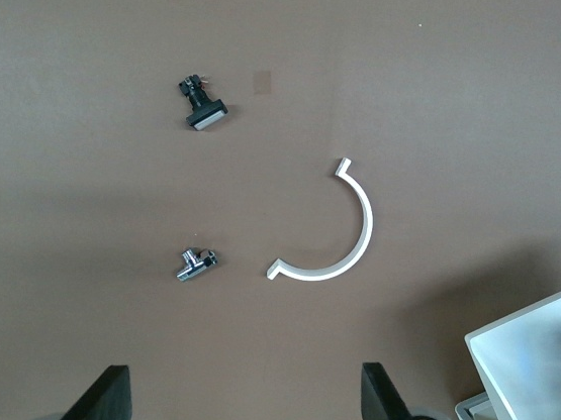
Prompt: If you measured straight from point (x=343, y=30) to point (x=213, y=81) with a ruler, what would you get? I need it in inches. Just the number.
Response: 7.0

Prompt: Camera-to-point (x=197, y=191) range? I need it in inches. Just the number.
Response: 21.0

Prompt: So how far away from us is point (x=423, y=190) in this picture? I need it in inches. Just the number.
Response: 21.5

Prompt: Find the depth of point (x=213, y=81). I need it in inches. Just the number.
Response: 20.1

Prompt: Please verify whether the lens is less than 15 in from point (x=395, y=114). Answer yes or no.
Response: no

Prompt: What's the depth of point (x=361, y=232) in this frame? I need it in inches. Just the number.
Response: 21.6

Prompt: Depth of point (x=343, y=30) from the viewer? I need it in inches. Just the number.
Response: 19.9

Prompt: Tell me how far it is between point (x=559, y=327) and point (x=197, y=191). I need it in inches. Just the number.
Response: 18.1

